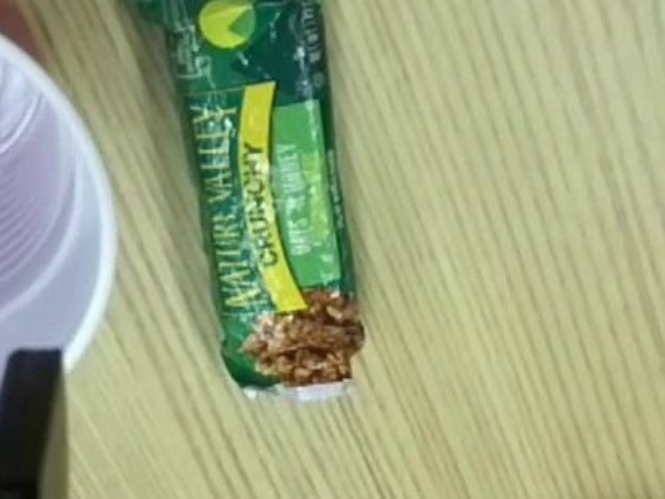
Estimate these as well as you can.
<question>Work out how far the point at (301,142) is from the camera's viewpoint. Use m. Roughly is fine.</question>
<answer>Somewhere near 0.31 m.</answer>
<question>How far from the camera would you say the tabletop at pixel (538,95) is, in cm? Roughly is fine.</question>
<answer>The camera is 35 cm from the tabletop at pixel (538,95).</answer>
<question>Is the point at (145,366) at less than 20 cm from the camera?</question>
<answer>Nope</answer>
